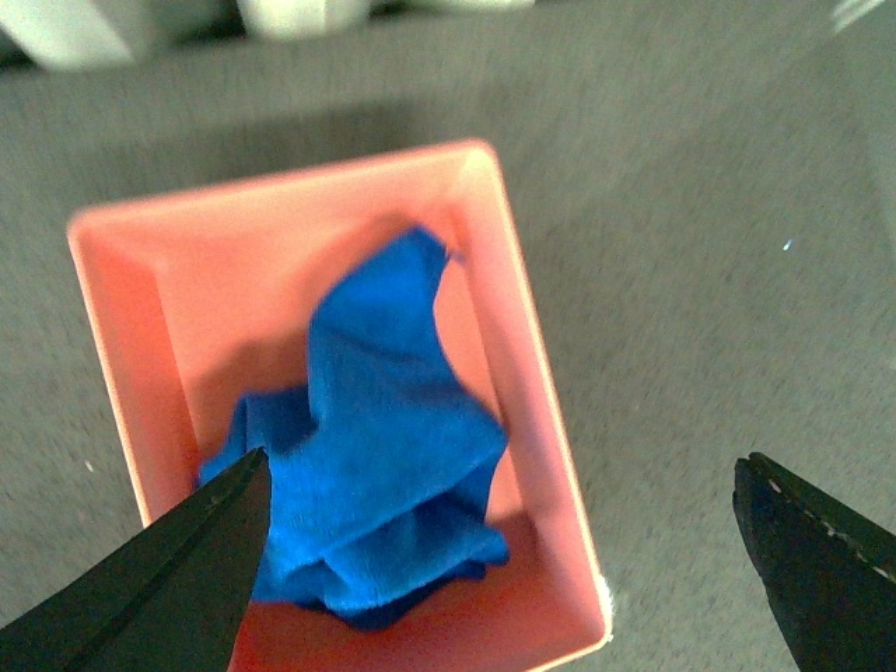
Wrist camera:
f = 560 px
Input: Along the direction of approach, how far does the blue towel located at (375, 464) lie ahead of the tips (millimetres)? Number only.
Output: 148
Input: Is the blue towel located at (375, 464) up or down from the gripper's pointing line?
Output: down
